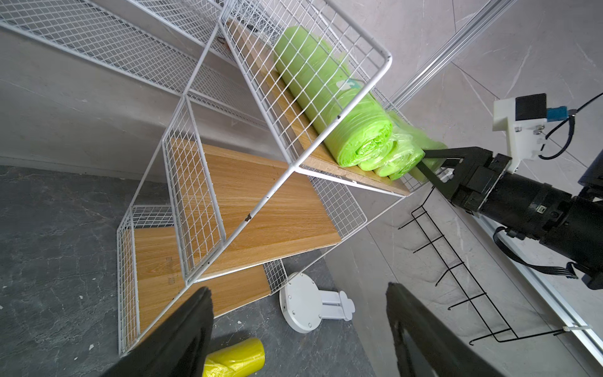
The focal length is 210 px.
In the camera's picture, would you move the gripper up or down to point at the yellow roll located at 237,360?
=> Down.
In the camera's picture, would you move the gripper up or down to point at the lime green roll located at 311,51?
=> Up.
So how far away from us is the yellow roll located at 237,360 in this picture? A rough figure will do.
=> ~14 inches.
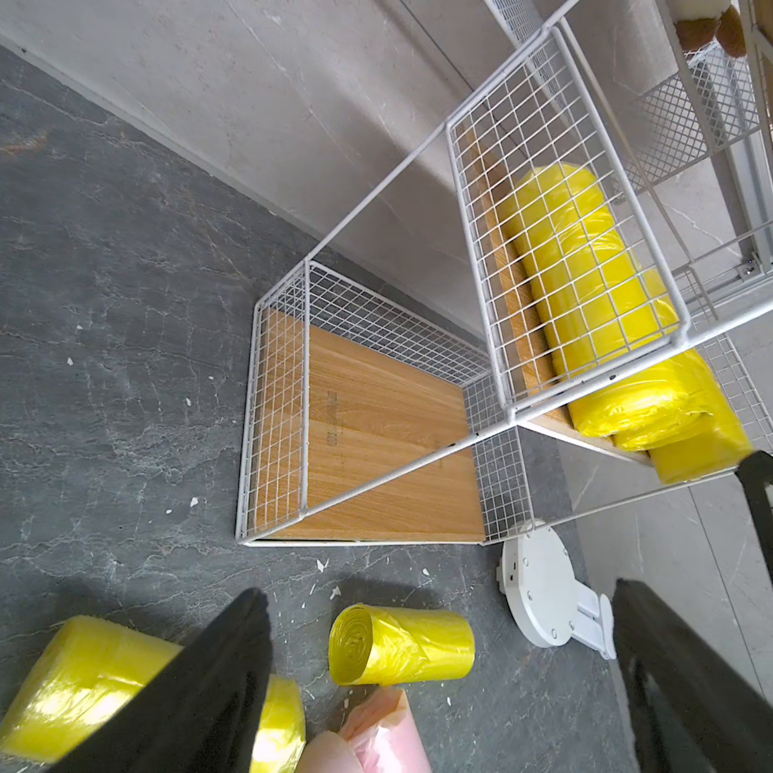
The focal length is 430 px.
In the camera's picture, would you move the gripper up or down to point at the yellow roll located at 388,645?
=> Down.
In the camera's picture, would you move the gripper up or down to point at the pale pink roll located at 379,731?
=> Down.
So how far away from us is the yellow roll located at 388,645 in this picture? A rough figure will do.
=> ~13 inches.
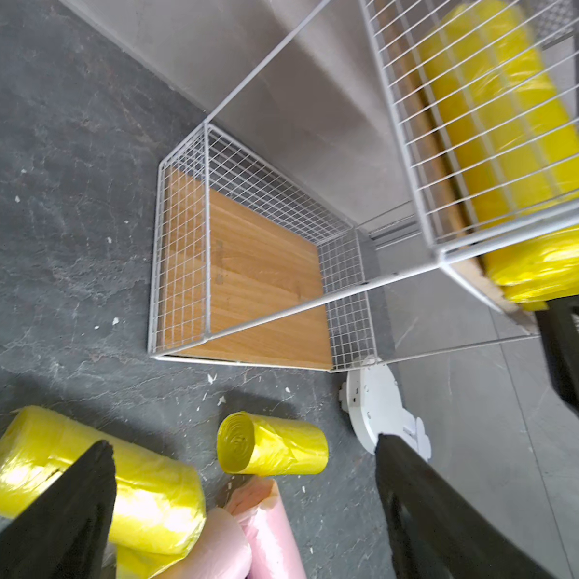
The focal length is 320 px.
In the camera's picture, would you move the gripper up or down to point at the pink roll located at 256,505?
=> Down.
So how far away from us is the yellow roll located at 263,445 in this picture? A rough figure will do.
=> ~11 inches.
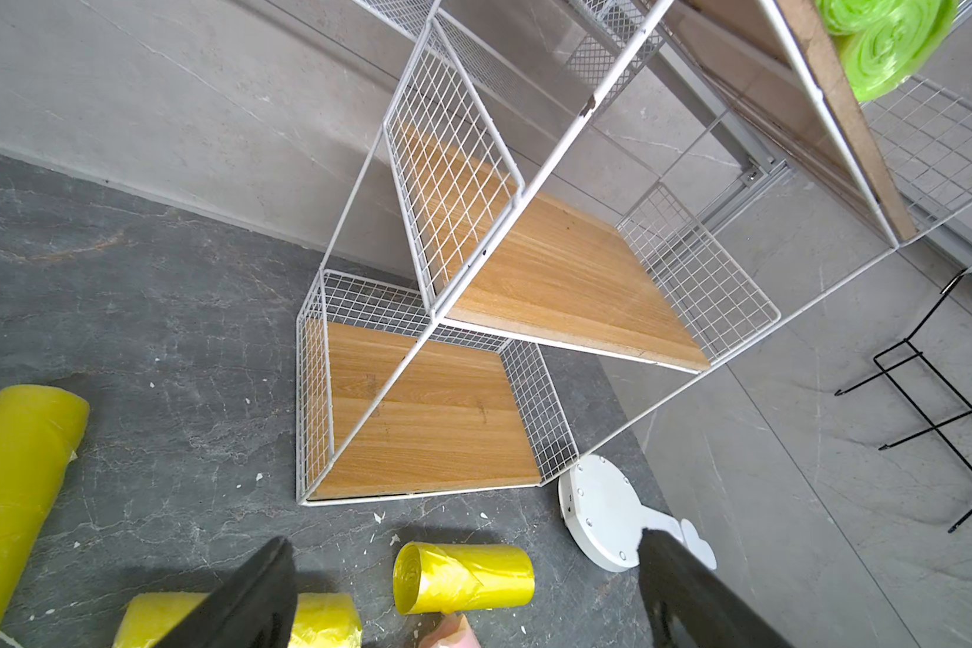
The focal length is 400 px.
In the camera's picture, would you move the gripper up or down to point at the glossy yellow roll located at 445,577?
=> Down.
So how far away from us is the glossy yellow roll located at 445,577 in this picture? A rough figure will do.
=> ~13 inches.
